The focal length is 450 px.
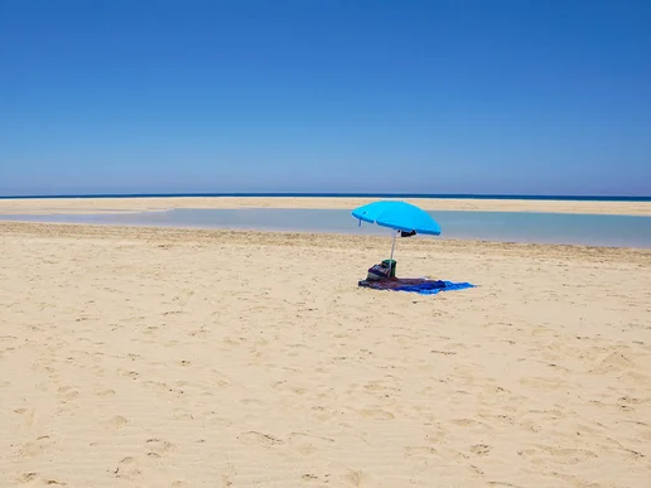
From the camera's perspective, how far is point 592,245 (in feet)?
60.9

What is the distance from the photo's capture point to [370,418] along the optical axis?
4.35 metres

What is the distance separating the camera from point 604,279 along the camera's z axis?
1120 centimetres

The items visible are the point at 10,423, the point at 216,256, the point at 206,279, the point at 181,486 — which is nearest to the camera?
the point at 181,486

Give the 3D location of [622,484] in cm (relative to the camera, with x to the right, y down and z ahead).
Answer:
(226, 183, 347)

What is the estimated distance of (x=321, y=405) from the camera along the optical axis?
15.0 ft

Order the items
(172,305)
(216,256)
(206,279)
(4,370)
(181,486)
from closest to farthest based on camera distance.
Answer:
(181,486), (4,370), (172,305), (206,279), (216,256)

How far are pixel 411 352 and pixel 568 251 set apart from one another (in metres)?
12.7

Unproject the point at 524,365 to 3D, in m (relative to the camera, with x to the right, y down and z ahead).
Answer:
(2.50, 1.53, 5.73)

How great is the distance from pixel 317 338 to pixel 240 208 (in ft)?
130

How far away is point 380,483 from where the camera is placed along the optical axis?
3.41 metres

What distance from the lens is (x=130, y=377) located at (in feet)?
16.5

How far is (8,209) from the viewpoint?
42.4 metres

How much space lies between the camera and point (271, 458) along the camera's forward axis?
12.0ft

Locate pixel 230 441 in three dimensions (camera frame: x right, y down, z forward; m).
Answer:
(-0.81, 1.69, 3.87)

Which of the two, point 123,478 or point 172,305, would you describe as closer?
point 123,478

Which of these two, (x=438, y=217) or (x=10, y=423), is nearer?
(x=10, y=423)

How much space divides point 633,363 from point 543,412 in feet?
7.31

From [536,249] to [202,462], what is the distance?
16044 mm

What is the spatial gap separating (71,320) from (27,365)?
5.78 ft

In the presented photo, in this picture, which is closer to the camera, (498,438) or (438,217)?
(498,438)

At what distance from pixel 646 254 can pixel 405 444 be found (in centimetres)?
1578

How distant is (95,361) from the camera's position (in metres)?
5.41
